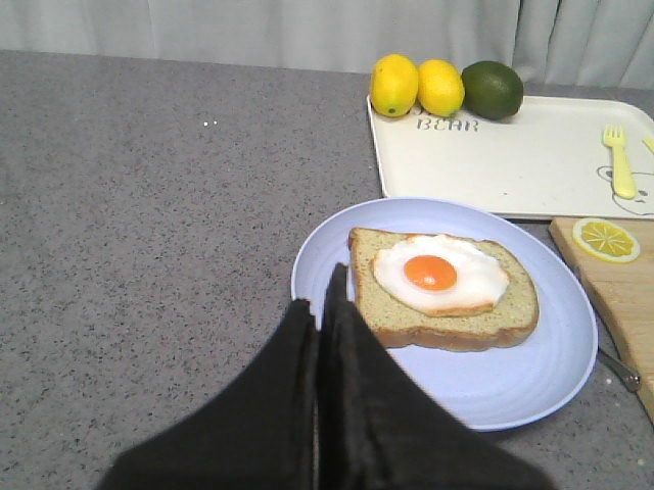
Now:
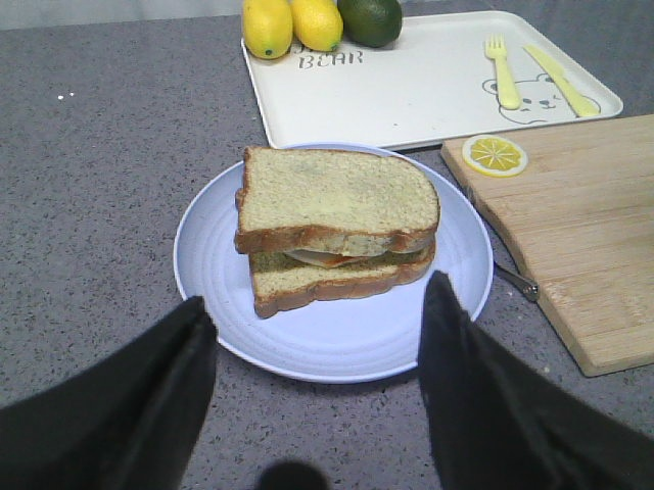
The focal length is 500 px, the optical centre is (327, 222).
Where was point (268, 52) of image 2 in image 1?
[391, 110]
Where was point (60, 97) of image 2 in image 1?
[205, 123]
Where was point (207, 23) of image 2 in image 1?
[337, 78]
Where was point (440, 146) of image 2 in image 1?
[550, 222]
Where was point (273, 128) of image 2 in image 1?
[387, 178]
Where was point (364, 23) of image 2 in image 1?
[485, 97]
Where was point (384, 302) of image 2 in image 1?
[479, 361]
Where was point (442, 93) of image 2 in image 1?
[555, 172]
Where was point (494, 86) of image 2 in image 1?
[609, 173]
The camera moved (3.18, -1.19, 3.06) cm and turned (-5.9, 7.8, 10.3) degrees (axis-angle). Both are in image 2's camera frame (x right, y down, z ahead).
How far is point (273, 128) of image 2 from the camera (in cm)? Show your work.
Match in image 1: (387, 178)
Lens distortion: small
With the camera's turn undone = (387, 178) rotated by (5.9, -7.8, -10.3) degrees = (306, 122)
Disparity in x = 306 − 273 = 33 px
Pixels from centre = 306 − 327 = -21 px
Depth = (focal length × move right − pixels from centre × move ahead) ÷ disparity = (500 × 3.18 − (-21) × 3.06) ÷ 33 = (1590 − (-64.26)) ÷ 33 = 1654.26 ÷ 33 = 50.1 cm
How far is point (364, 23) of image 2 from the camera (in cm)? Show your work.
Match in image 1: (485, 97)
Lens distortion: small
With the camera's turn undone = (485, 97) rotated by (5.9, -7.8, -10.3) degrees = (388, 25)
Disparity in x = 388 − 364 = 24 px
Pixels from centre = 388 − 327 = 61 px
Depth = (focal length × move right − pixels from centre × move ahead) ÷ disparity = (500 × 3.18 − 61 × 3.06) ÷ 24 = (1590 − 186.66) ÷ 24 = 1403.34 ÷ 24 = 58.5 cm
